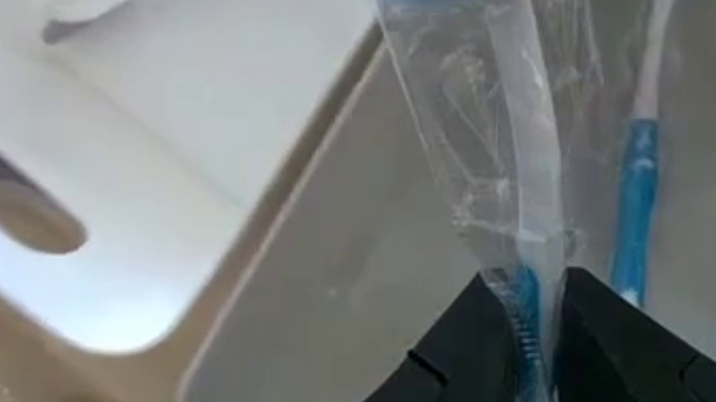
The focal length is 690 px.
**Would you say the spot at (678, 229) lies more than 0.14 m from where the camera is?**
Yep.

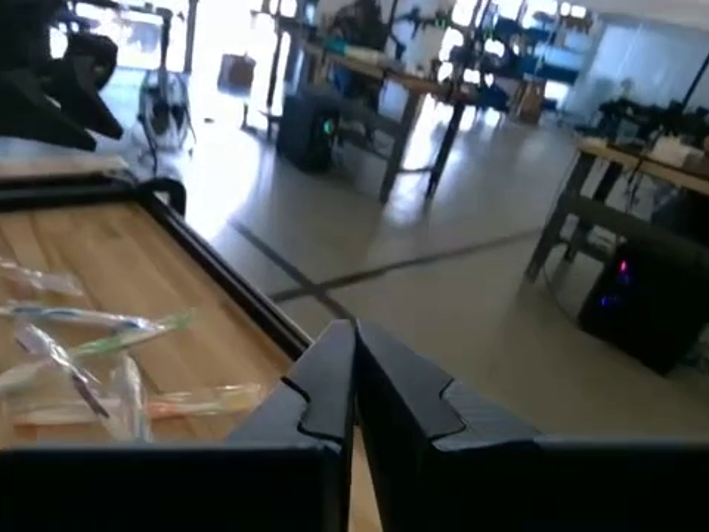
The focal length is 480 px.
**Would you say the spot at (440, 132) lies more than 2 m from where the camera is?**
Yep.

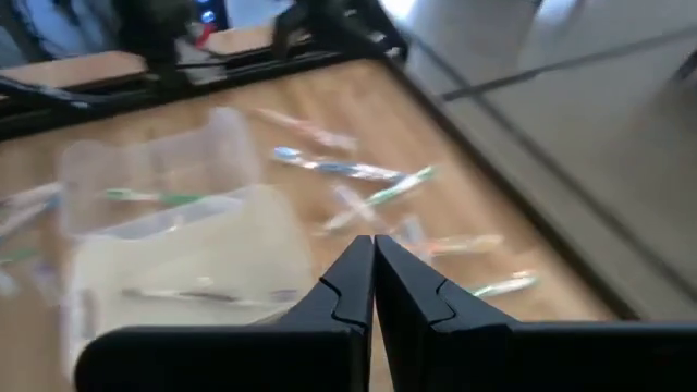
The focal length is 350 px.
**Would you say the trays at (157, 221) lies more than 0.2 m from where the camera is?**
Yep.

